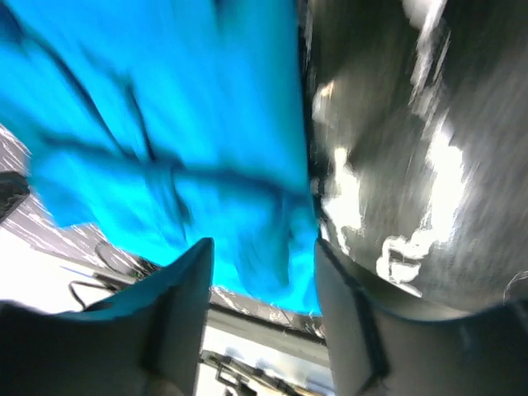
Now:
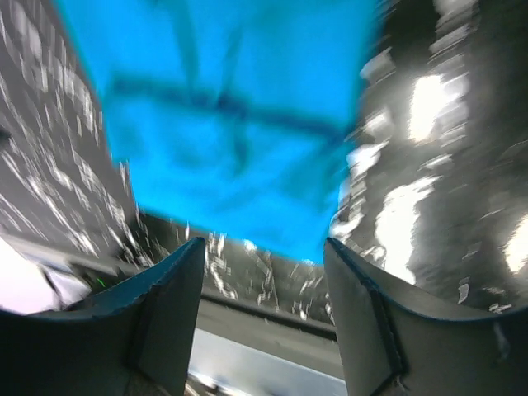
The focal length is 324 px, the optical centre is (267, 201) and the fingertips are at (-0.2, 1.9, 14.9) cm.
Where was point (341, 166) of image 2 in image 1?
[306, 222]
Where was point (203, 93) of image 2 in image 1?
[130, 149]
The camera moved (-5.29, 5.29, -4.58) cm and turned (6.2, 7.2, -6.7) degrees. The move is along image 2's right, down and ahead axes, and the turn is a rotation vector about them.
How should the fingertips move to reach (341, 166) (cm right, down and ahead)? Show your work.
In image 1: (306, 222)
Lens distortion: small
Corrected for the turn = (306, 222) rotated by (-6.2, -7.2, 6.7) degrees = (261, 259)
Shift in y = 259 - 166 = 93 px
Pixels from centre = 259 - 201 = 58 px
Depth = (focal length * move down - pixels from centre * move ahead) / shift = (324 * 5.29 - 58 * (-4.58)) / 93 = (1713.96 - (-265.64)) / 93 = 1979.6 / 93 = 21.3 cm
Right of the camera = (x - centre x) * depth / focal length = (341 - 267) * 21.3 / 324 = 4.9 cm
Down from the camera = (y - centre y) * depth / focal length = (166 - 201) * 21.3 / 324 = -2.3 cm
From the fingertips = (right, down, depth) - fingertips = (4.9, -2.3, 21.3) - (-0.2, 1.9, 14.9) = (5.1, -4.2, 6.4) cm
Between the fingers? no
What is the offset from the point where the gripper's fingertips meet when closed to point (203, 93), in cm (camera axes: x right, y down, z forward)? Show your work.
In image 1: (130, 149)
Lens distortion: small
Corrected for the turn = (130, 149) rotated by (-6.2, -7.2, 6.7) degrees = (87, 164)
Shift in x = 87 - 203 = -116 px
Pixels from centre = 87 - 267 = -180 px
Depth = (focal length * move right - pixels from centre * move ahead) / shift = (324 * (-5.29) - (-180) * (-4.58)) / (-116) = (-1713.96 - 824.4) / (-116) = -2538.36 / (-116) = 21.9 cm
Right of the camera = (x - centre x) * depth / focal length = (203 - 267) * 21.9 / 324 = -4.3 cm
Down from the camera = (y - centre y) * depth / focal length = (93 - 201) * 21.9 / 324 = -7.3 cm
From the fingertips = (right, down, depth) - fingertips = (-4.3, -7.3, 21.9) - (-0.2, 1.9, 14.9) = (-4.1, -9.2, 7.0) cm
Between the fingers? no
